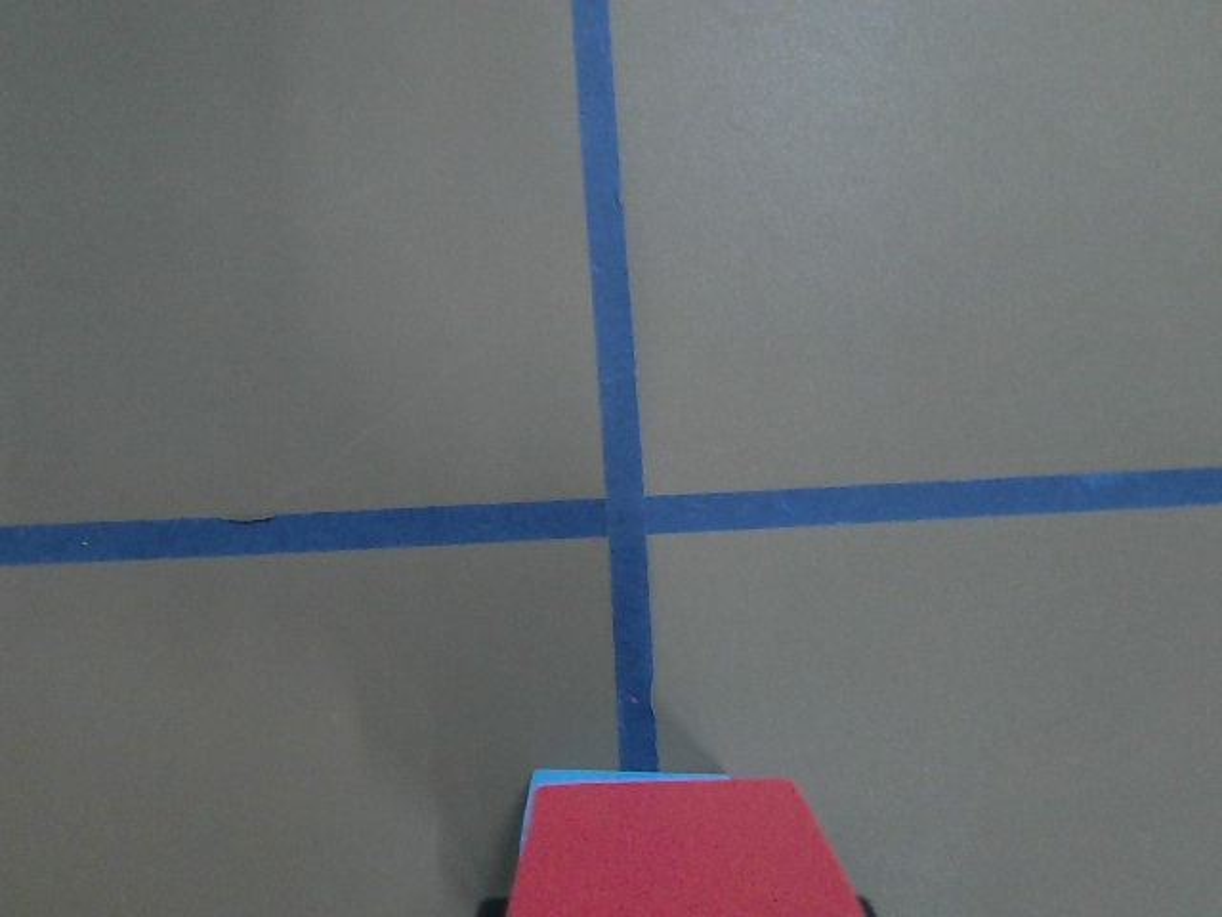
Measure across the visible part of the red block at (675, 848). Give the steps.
Actual size ≈ 5.2 cm
Endpoints: (526, 848), (831, 848)
Size in the image = 831 − 526 = 305 px
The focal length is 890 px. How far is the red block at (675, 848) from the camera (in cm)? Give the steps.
Distance = focal length × actual size ÷ size in the image = 890 × 5.2 ÷ 305 = 15.2 cm
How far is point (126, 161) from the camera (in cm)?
23.3
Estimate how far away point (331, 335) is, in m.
0.23
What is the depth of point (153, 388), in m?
0.23
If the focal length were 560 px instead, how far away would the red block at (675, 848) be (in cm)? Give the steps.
Distance = focal length × actual size ÷ size in the image = 560 × 5.2 ÷ 305 = 9.5 cm
